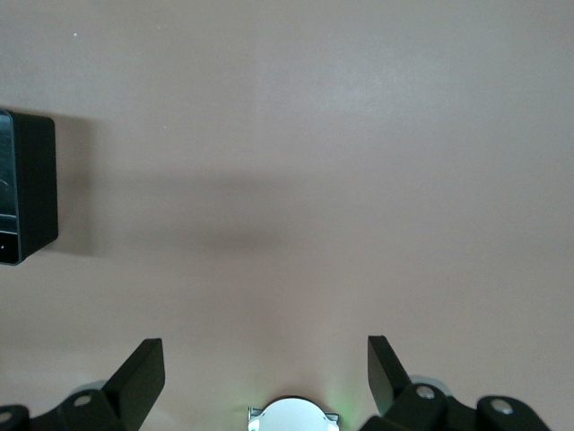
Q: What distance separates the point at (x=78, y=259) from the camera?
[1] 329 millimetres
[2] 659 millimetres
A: [2]
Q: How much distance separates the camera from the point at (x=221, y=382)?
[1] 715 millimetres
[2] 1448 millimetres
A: [1]
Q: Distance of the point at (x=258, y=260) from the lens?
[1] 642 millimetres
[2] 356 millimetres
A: [1]
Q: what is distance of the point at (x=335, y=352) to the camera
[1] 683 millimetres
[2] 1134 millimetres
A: [1]
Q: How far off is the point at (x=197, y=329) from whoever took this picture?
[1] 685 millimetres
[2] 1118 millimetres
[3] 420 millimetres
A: [1]
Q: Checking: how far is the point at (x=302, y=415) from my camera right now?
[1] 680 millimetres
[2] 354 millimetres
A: [1]
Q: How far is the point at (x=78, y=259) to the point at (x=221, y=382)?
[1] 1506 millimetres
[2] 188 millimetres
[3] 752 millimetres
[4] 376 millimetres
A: [4]
